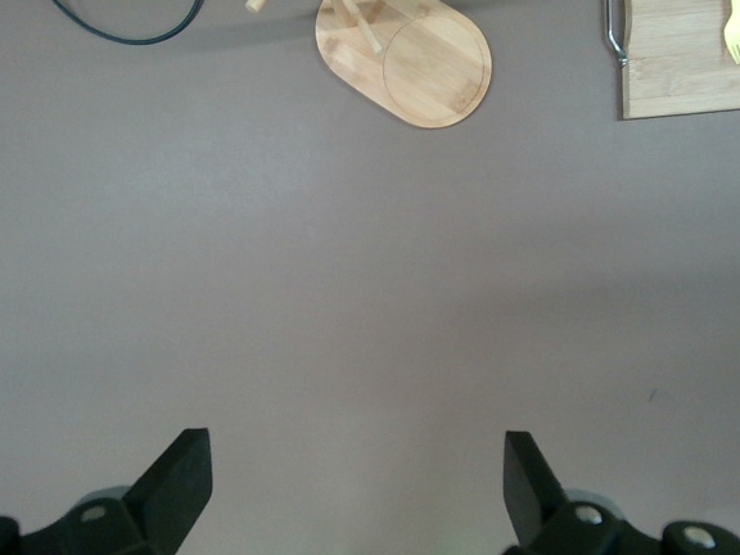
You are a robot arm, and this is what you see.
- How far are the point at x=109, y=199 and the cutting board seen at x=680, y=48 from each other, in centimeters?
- My estimate is 71.4 centimeters.
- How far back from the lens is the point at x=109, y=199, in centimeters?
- It's roughly 63.9 centimeters from the lens.
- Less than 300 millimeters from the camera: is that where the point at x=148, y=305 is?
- No.
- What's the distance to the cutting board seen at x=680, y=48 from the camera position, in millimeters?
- Estimated at 555 millimeters.
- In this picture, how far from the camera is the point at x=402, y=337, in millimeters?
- Estimated at 649 millimeters.
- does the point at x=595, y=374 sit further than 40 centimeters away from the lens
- Yes.
